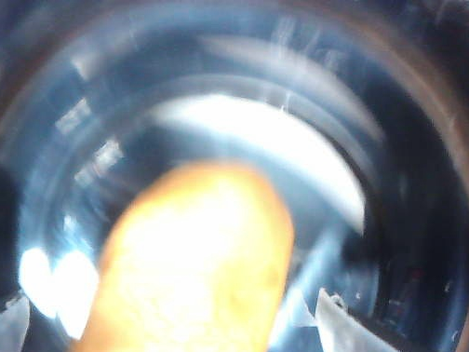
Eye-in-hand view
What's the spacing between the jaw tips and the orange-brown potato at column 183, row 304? approx 2.8 cm
